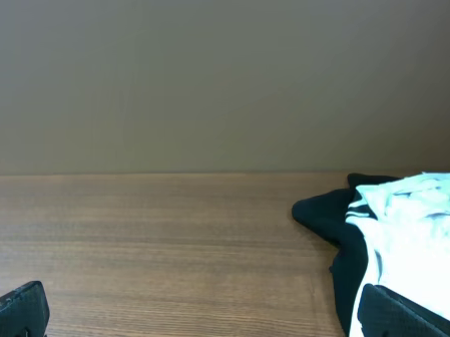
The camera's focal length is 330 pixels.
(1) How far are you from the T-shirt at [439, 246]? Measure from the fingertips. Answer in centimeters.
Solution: approx 36.6 centimeters
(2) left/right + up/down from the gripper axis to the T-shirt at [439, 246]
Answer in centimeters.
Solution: right by 25.2 centimeters and down by 14.4 centimeters
